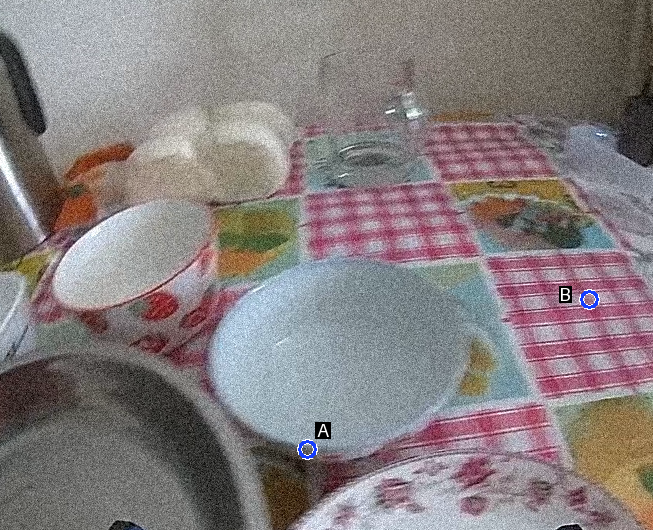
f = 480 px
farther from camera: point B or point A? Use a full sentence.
Of point B and point A, the more distant from the viewpoint is point B.
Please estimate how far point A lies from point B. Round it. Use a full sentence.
The estimated distance from point B to point A is 9 in.
